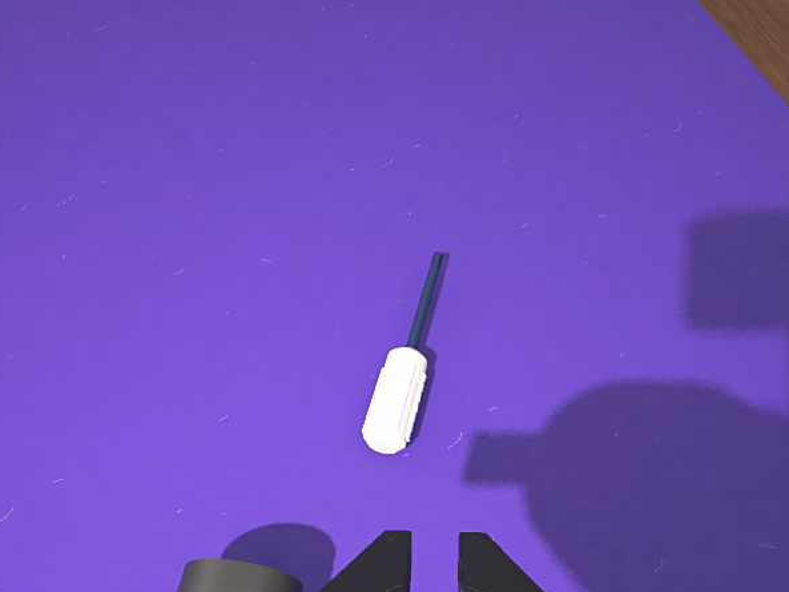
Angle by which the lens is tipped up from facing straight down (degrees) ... 39
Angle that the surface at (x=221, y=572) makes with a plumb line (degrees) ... 84
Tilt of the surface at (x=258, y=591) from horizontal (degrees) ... 31
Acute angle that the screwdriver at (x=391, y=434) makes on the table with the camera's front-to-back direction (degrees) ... 16
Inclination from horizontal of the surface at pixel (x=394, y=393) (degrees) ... 8
